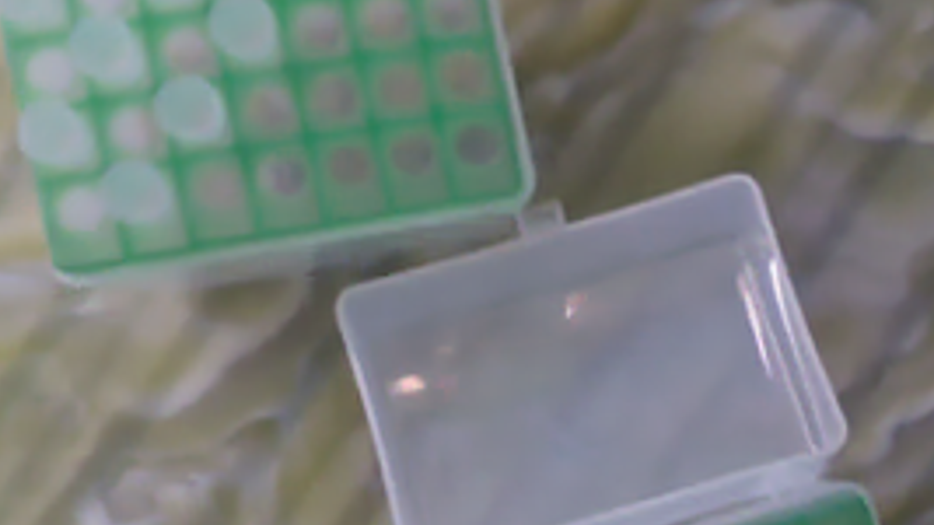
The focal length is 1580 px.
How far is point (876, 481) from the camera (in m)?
0.556
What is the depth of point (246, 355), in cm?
53.7
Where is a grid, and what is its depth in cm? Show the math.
Pixel: (257, 54)
Endpoints: (18, 122), (501, 41)
Size in the image = √((501 − 18)² + (122 − 41)²) = 490 px
True size ≈ 12.0 cm
Depth = focal length × true size ÷ size in the image = 1580 × 12.0 ÷ 490 = 38.7 cm
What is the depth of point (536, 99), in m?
0.540
